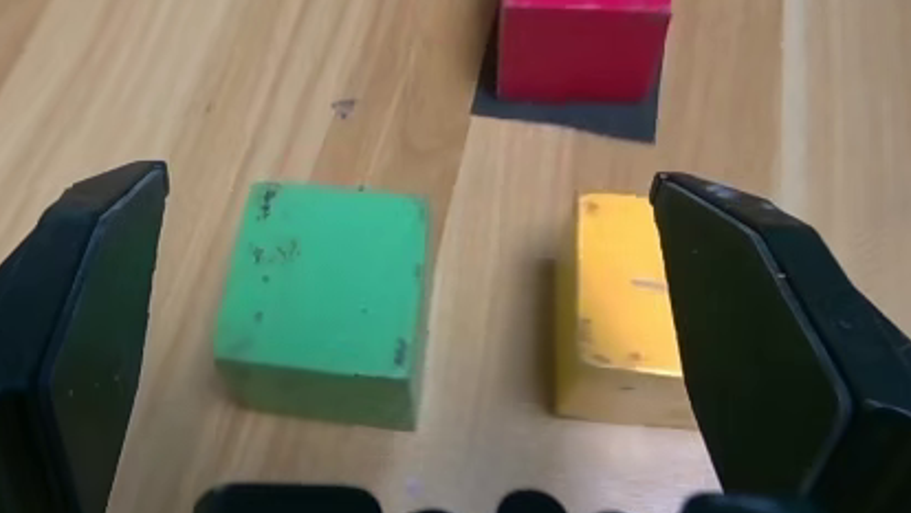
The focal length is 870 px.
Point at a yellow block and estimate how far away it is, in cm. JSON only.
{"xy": [615, 340], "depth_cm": 16.3}
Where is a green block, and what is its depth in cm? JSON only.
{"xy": [322, 309], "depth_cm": 16.9}
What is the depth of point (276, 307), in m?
0.170
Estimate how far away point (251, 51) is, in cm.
25.6
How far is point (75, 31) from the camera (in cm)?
26.6
